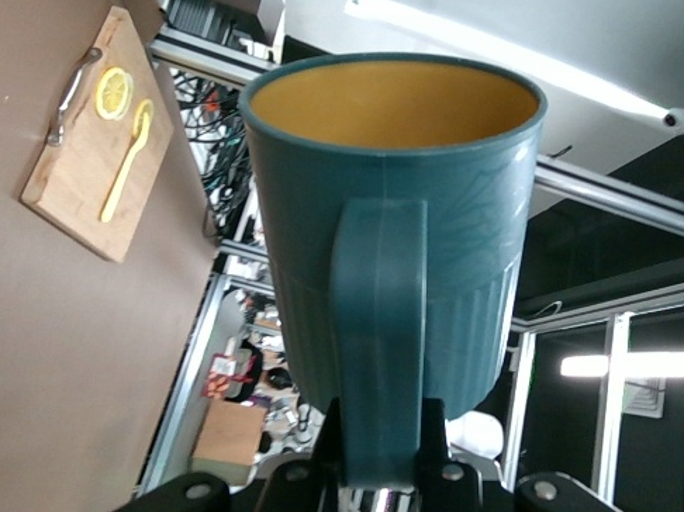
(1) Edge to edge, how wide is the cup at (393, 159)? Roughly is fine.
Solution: Measured across, the cup at (393, 159) comes to 0.06 metres.
